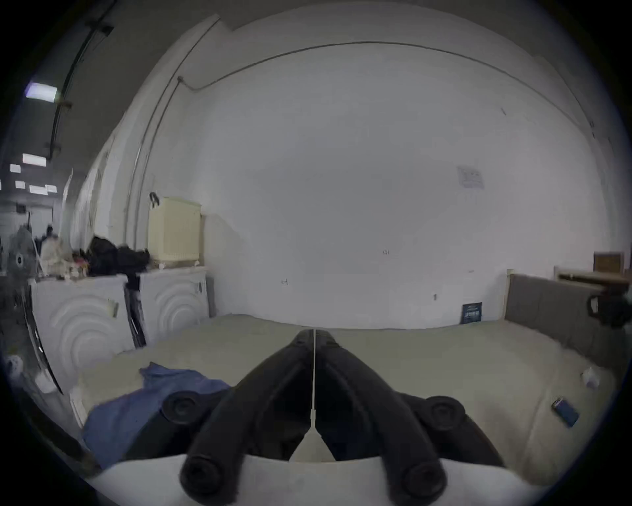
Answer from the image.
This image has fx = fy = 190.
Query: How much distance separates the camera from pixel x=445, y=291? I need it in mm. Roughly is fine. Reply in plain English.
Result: About 1007 mm from the camera.
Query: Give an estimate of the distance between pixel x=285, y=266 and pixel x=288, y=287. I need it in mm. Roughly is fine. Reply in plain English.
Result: I get 138 mm.
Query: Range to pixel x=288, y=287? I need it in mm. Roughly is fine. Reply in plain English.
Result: About 1223 mm from the camera.
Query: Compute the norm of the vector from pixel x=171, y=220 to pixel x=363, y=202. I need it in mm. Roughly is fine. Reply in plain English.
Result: roughly 1302 mm
